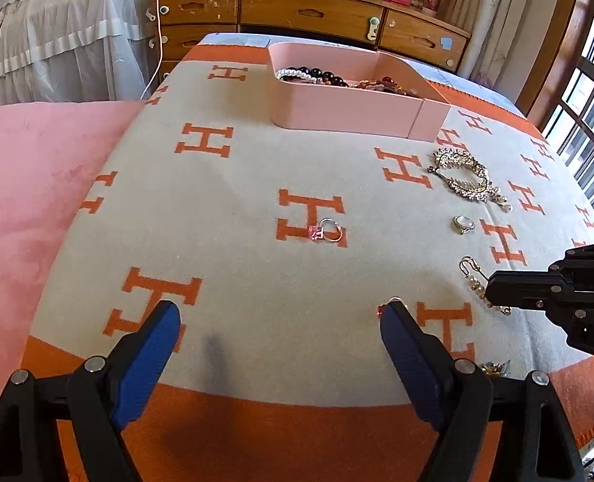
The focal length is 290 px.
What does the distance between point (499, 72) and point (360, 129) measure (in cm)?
101.9

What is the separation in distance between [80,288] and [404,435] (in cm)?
20.0

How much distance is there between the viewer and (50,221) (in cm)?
30.0

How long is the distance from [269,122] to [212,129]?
5.2 cm

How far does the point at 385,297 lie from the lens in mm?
169

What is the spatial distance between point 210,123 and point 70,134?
15.30 inches

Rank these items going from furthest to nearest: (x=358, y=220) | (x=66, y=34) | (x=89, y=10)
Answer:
(x=66, y=34), (x=89, y=10), (x=358, y=220)

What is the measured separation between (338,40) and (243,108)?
0.863 metres

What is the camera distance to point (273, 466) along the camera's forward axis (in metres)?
0.108

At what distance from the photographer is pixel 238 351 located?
0.456ft

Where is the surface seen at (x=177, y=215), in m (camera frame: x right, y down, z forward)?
(-0.078, -0.016, 0.181)

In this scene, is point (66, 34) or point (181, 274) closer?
point (181, 274)

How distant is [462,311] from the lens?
0.555 ft

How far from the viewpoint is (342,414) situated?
12.7 centimetres

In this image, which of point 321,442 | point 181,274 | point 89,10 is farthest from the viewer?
point 89,10

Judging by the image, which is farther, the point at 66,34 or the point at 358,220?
the point at 66,34

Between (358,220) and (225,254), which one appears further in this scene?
(358,220)

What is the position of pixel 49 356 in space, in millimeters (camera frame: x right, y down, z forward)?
(-137, 68, 112)

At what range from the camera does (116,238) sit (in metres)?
0.163

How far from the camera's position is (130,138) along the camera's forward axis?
221 mm

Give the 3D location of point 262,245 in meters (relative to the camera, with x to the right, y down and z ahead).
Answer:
(-0.021, 0.003, 0.177)

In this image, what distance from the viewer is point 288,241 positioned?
0.595ft

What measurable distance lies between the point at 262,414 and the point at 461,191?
0.236m
